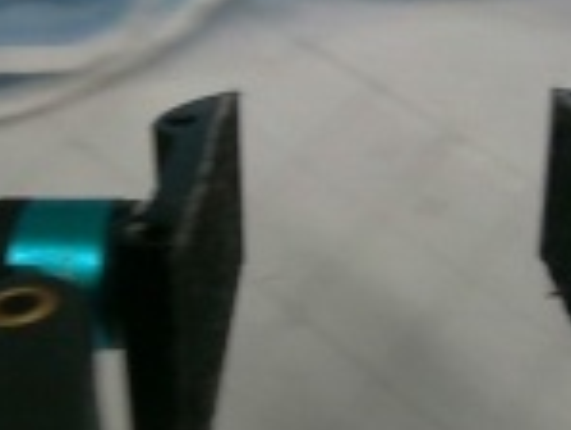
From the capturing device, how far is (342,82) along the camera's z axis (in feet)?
0.561

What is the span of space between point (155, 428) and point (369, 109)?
4.00 inches

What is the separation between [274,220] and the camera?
0.508 feet

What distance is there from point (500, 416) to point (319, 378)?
0.029 m

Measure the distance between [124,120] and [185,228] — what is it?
99mm

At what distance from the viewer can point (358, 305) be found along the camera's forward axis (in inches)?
5.70

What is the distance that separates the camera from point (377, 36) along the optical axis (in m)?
0.176

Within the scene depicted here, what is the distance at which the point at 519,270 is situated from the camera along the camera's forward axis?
0.146 metres

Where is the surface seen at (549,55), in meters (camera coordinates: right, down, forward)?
(0.055, -0.033, 0.170)

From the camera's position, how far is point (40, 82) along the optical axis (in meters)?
0.178

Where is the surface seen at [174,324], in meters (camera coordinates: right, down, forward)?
(-0.010, 0.009, 0.074)

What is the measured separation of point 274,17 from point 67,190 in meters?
0.059

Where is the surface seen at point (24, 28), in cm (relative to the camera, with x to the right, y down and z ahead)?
(-5.8, -4.2, 18.6)

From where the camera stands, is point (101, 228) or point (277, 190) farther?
point (277, 190)

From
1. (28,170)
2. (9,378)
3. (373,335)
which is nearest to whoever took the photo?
(9,378)

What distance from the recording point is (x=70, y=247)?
0.252 feet

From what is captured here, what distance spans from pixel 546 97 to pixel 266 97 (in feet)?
0.185

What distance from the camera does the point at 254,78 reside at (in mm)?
173

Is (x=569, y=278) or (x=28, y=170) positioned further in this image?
(x=28, y=170)

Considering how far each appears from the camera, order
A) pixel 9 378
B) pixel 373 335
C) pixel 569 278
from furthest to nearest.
pixel 373 335, pixel 569 278, pixel 9 378

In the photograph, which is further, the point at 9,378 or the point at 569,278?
the point at 569,278

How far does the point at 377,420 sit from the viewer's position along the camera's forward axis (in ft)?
0.442

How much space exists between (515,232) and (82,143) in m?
0.086
